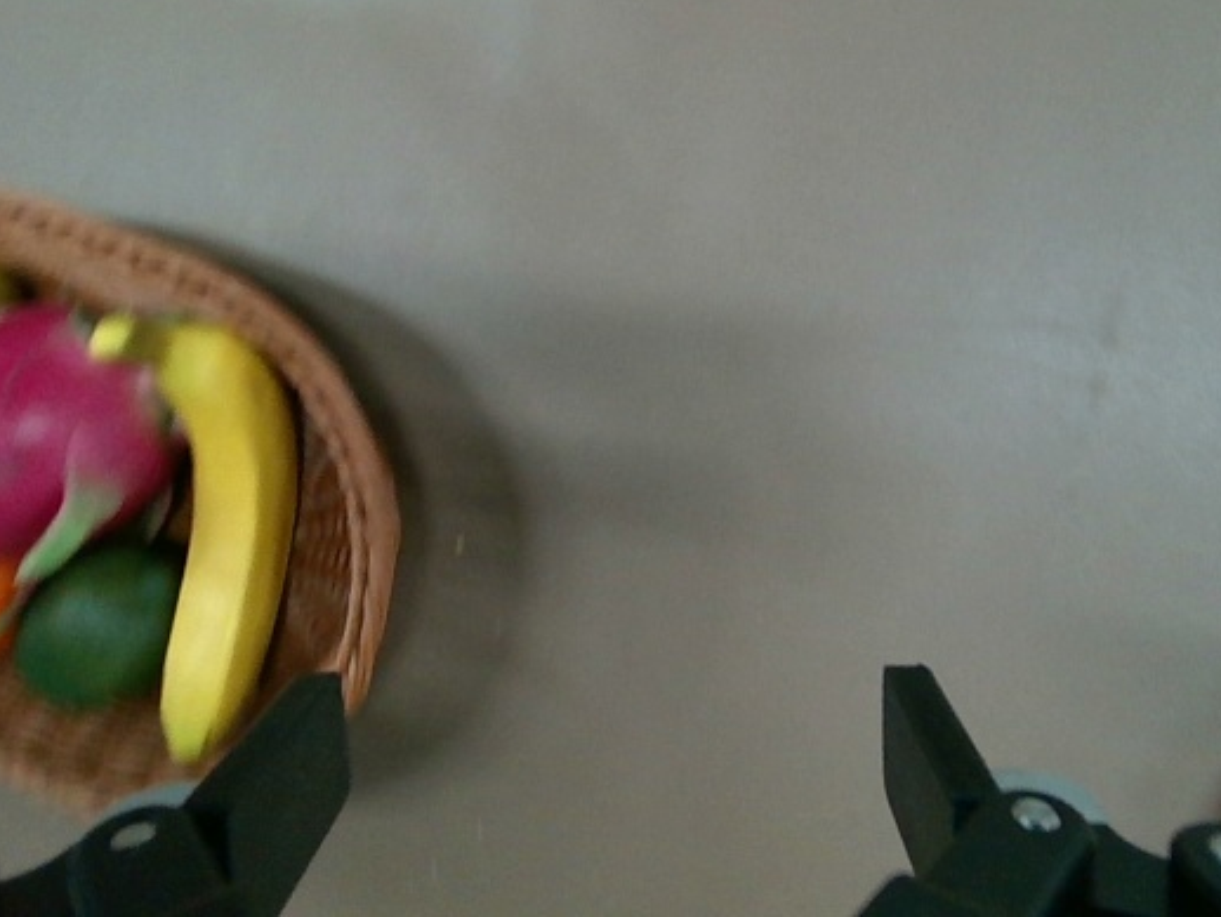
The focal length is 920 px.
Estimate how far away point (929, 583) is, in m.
0.391
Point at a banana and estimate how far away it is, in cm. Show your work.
Pixel: (232, 531)
Edges: (181, 322), (251, 700)
Size in pixels = √((251 - 181)² + (700 - 322)²) = 384 px
Physical size ≈ 16.9 cm
Depth = focal length × physical size / size in pixels = 920 × 16.9 / 384 = 40.5 cm
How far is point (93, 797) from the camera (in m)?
0.394
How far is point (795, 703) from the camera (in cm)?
40.2
